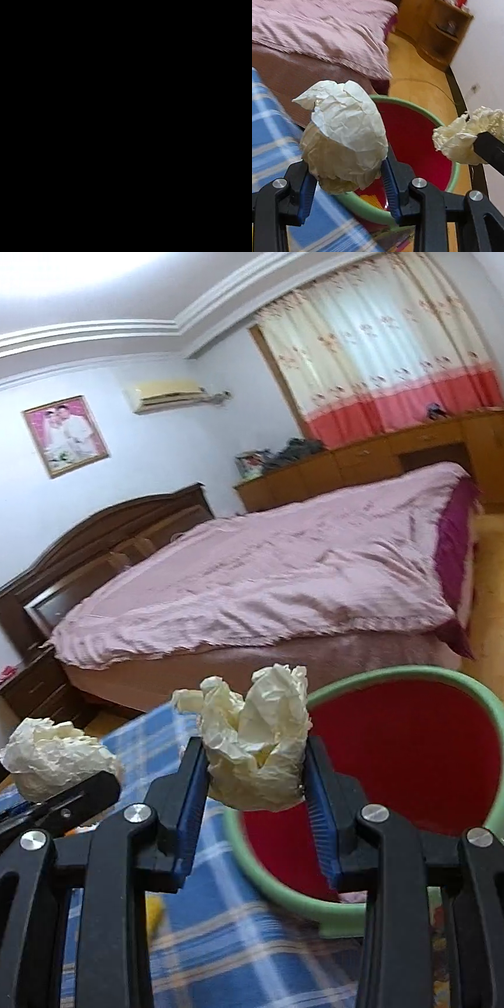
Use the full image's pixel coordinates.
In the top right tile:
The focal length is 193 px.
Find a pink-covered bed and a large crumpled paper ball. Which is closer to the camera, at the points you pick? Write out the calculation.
Pink-covered bed: pixel (273, 16), depth: about 81.4 cm
Large crumpled paper ball: pixel (345, 138), depth: about 7.3 cm
Compare the depths: 7.3 < 81.4
Answer: large crumpled paper ball
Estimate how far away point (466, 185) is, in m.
0.95
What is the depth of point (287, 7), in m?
1.01
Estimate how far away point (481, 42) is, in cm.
146.0
